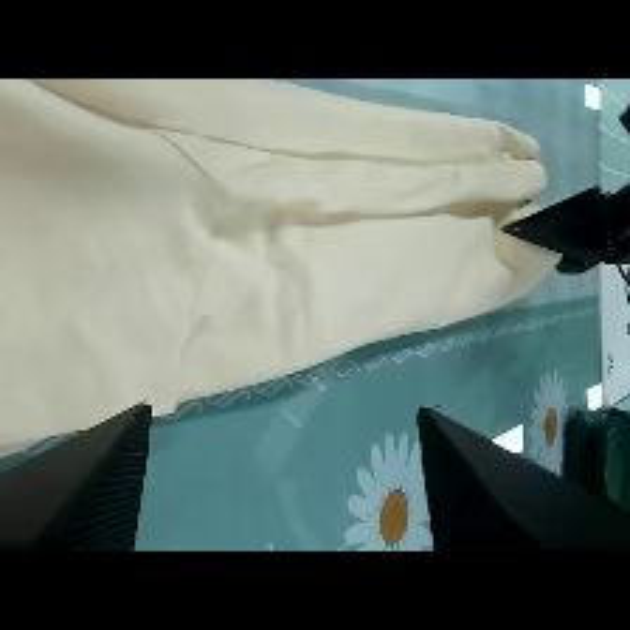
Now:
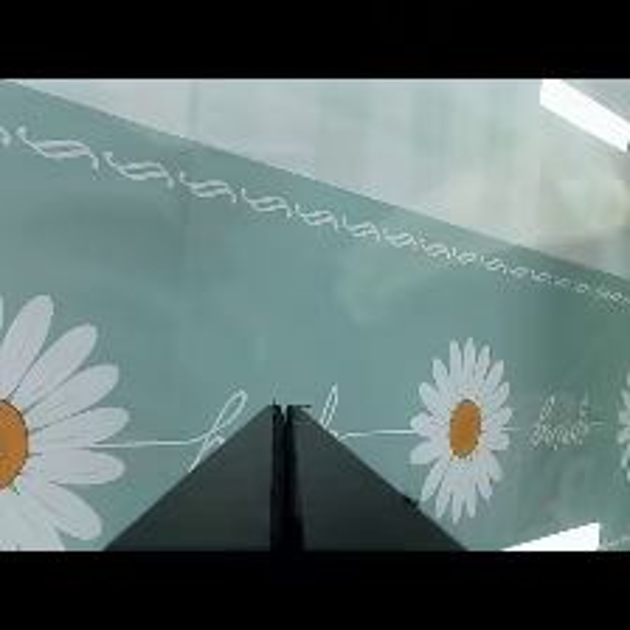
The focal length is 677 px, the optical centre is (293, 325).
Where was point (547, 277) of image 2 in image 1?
[455, 348]
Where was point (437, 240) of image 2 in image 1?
[350, 366]
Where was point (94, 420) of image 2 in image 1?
out of view
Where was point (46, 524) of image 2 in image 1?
out of view
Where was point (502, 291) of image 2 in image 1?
[416, 382]
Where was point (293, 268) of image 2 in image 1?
[220, 461]
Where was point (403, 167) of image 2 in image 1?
[309, 314]
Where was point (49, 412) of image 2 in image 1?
out of view
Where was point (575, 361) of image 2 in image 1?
[490, 411]
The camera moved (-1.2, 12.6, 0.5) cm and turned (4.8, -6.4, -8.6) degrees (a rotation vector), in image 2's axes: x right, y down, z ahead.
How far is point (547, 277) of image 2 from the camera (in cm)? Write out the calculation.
In image 1: (455, 348)
Lens distortion: small
With the camera's turn undone = (455, 348) rotated by (-4.8, 6.4, 8.6) degrees = (529, 438)
Parallax in y = 438 - 277 = 161 px
Pixels from centre = 438 - 325 = 113 px
Depth = (focal length * move down - pixels from centre * move ahead) / parallax = (677 * 12.6 - 113 * 0.5) / 161 = (8530.2 - 56.5) / 161 = 8473.7 / 161 = 52.6 cm
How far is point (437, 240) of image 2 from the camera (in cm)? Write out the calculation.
In image 1: (350, 366)
Lens distortion: small
With the camera's turn undone = (350, 366) rotated by (-4.8, 6.4, 8.6) degrees = (417, 438)
Parallax in y = 438 - 240 = 198 px
Pixels from centre = 438 - 325 = 113 px
Depth = (focal length * move down - pixels from centre * move ahead) / parallax = (677 * 12.6 - 113 * 0.5) / 198 = (8530.2 - 56.5) / 198 = 8473.7 / 198 = 42.8 cm
